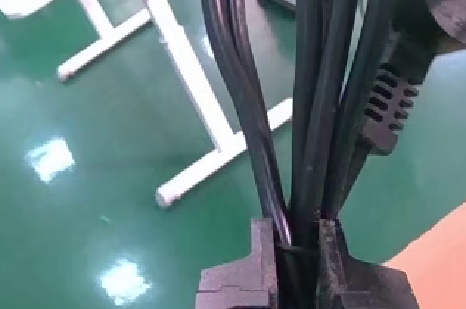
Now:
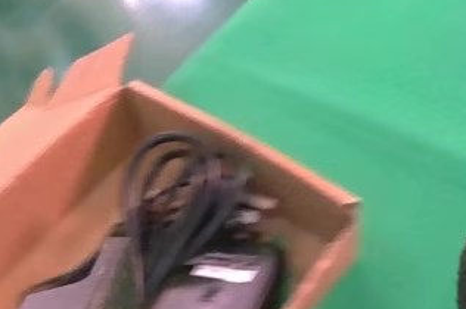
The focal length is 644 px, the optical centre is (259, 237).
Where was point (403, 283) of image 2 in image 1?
out of view
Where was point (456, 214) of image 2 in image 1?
out of view
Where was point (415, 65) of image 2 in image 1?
out of view
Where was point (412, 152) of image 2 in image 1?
out of view
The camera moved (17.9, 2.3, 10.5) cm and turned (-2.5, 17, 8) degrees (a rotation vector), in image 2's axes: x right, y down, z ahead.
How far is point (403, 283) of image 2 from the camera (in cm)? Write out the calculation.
Same point in image 1: out of view, so can't triangulate
Depth by eye ≈ 36.5 cm
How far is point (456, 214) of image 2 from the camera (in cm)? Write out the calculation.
Same point in image 1: out of view, so can't triangulate
Depth by eye ≈ 38.5 cm
